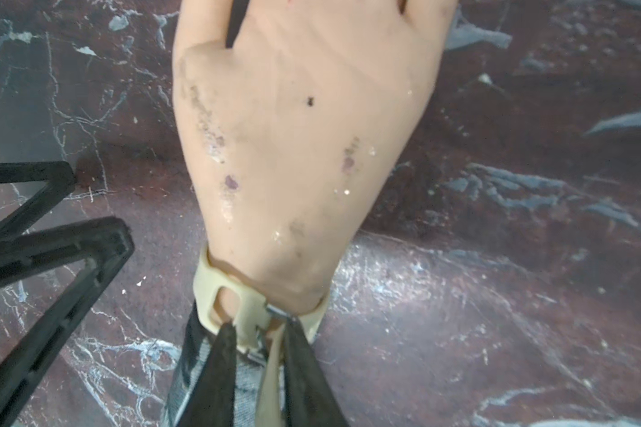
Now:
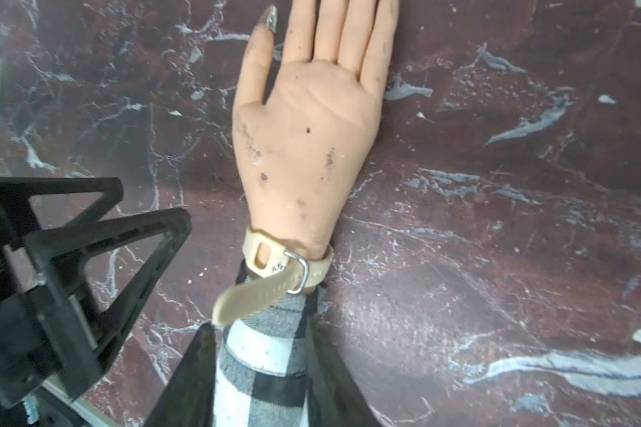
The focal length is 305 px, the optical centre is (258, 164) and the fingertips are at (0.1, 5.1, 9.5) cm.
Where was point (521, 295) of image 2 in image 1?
[593, 348]
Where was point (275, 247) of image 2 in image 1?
[248, 297]
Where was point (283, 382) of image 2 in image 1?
out of view
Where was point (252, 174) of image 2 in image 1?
[210, 175]
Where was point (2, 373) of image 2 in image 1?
out of view
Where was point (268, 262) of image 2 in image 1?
[237, 318]
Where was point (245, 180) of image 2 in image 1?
[198, 183]
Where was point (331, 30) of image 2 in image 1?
out of view
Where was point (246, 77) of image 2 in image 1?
out of view
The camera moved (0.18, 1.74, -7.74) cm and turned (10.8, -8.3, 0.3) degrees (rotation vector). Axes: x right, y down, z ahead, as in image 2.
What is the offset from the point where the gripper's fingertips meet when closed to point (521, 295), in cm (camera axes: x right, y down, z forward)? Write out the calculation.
In image 1: (593, 348)
Lens distortion: small
With the camera's turn undone = (593, 348) rotated by (-10.8, 8.3, -0.3) degrees = (791, 494)
Shift in x = 791 − 521 = 270 px
Pixels from centre = 791 − 258 = 533 px
Depth = (focal length × move right − pixels from centre × move ahead) / shift = (305 × 0.18 − 533 × (-7.74)) / 270 = (54.9 − (-4125.42)) / 270 = 4180.32 / 270 = 15.5 cm
Right of the camera ≈ 13.4 cm
Down from the camera ≈ 6.2 cm
Offset = (right, down, depth) − fingertips = (13.4, 6.2, 15.5) − (0.1, 5.1, 9.5) = (13.3, 1.1, 6.0) cm
Is that point where the fingertips would close? no
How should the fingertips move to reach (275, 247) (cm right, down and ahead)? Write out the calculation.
In image 1: (248, 297)
Lens distortion: small
With the camera's turn undone = (248, 297) rotated by (-10.8, 8.3, -0.3) degrees = (295, 374)
Shift in y = 374 − 247 = 127 px
Pixels from centre = 374 − 164 = 210 px
Depth = (focal length × move down − pixels from centre × move ahead) / shift = (305 × 1.74 − 210 × (-7.74)) / 127 = (530.7 − (-1625.4)) / 127 = 2156.1 / 127 = 17.0 cm
Right of the camera ≈ 1.0 cm
Down from the camera ≈ 4.3 cm
Offset = (right, down, depth) − fingertips = (1.0, 4.3, 17.0) − (0.1, 5.1, 9.5) = (0.9, -0.8, 7.5) cm
Is that point where the fingertips would close? no
